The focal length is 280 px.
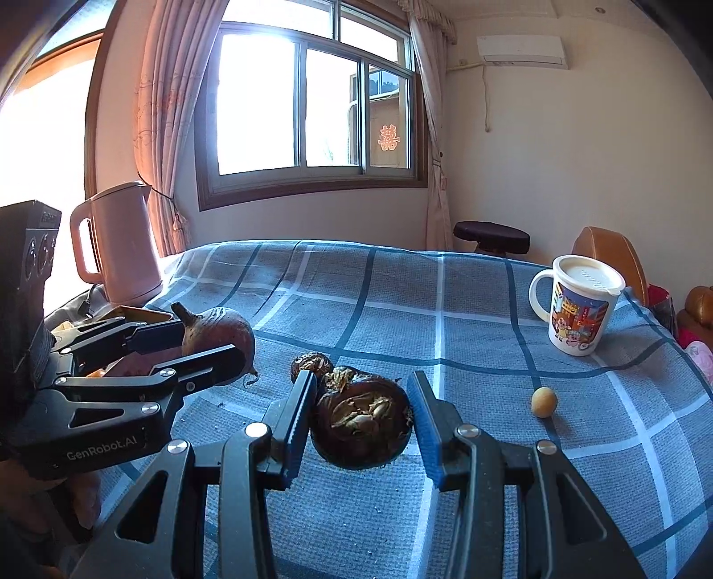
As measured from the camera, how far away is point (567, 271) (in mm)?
250

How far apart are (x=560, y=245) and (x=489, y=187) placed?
2.596 ft

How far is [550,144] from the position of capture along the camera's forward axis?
150.7cm

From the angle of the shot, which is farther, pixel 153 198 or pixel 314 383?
pixel 153 198

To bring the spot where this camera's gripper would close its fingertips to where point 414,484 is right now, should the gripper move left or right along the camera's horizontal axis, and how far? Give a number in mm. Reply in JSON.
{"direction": "right", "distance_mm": 33}

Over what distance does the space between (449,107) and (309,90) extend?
145.2cm

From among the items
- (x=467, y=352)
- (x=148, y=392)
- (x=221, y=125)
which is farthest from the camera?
(x=221, y=125)

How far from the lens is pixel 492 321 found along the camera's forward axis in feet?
1.063

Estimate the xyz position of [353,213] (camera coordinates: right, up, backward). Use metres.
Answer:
(-0.039, 0.613, -1.722)

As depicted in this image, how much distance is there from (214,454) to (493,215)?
8.337ft

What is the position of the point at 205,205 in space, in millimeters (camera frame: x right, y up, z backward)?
(-704, 463, -1049)

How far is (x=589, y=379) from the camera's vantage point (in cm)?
20.8

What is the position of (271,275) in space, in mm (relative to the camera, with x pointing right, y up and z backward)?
(-140, 49, -418)

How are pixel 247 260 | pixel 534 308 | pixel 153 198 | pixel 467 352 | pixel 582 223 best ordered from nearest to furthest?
1. pixel 467 352
2. pixel 534 308
3. pixel 247 260
4. pixel 153 198
5. pixel 582 223

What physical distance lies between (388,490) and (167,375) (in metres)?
0.141

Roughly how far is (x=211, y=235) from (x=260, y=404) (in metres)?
1.167

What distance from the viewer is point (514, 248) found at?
168.1cm

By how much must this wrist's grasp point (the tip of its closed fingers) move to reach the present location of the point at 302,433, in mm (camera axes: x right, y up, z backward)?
(-21, -8, 42)

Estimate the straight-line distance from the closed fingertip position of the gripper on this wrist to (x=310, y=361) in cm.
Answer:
11.0

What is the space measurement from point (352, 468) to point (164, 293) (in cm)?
50.4

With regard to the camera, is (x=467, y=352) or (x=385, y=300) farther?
(x=385, y=300)

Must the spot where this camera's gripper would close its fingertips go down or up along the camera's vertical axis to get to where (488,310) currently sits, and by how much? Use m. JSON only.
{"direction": "up", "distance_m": 0.031}

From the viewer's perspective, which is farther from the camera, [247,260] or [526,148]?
[526,148]

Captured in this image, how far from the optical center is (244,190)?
116.2cm

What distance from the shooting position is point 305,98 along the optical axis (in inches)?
48.07

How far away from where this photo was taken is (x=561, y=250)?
1781mm

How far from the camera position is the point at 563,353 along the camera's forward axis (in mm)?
261
